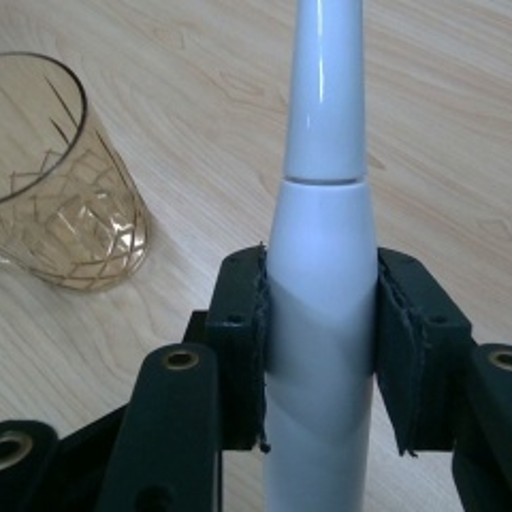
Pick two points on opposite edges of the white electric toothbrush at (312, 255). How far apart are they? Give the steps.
Real size ≈ 2.2 cm
Edges: (267, 255), (376, 257)
Apparent size = √((376 - 267)² + (257 - 255)²) = 109 px
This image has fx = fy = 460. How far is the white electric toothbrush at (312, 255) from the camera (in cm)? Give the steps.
Depth = focal length × real size / apparent size = 460 × 2.2 / 109 = 9.3 cm
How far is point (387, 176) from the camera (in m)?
0.277
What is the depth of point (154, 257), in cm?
26.3
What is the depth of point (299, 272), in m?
0.088
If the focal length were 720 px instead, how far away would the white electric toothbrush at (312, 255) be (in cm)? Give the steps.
Depth = focal length × real size / apparent size = 720 × 2.2 / 109 = 14.5 cm
